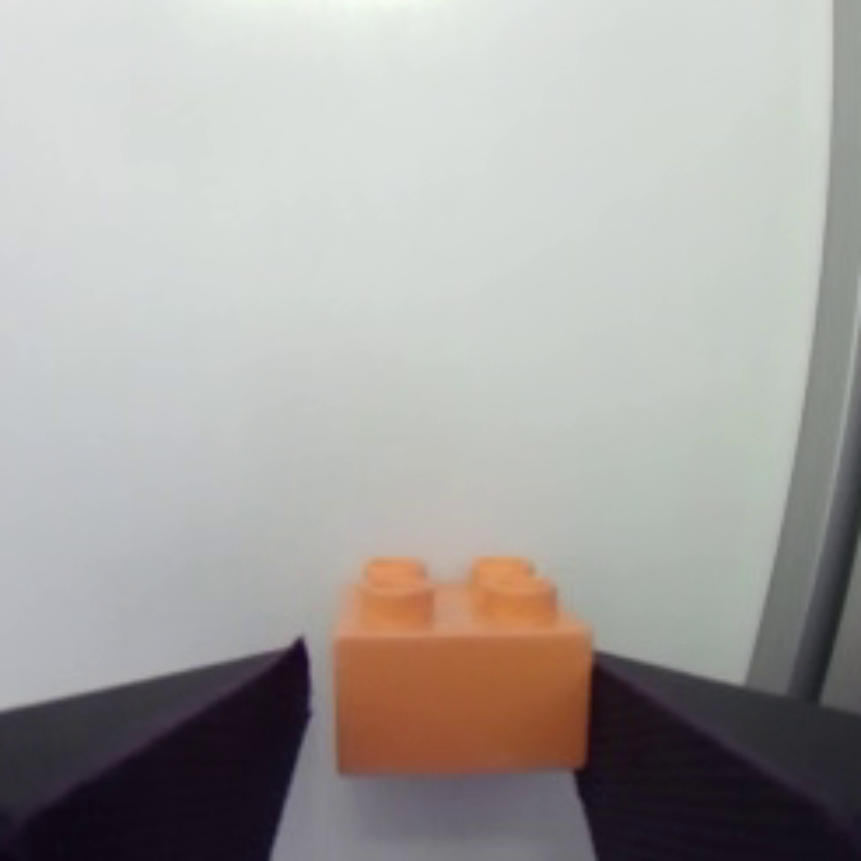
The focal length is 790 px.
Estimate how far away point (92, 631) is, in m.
0.121
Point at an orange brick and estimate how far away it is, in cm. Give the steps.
Position in the image: (460, 663)
Edges: (334, 665), (589, 665)
Span in the image = 589 - 334 = 255 px
Physical span ≈ 3.0 cm
Distance = focal length × physical span / span in the image = 790 × 3.0 / 255 = 9.3 cm
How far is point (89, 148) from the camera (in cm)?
11.7
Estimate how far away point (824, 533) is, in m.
0.113
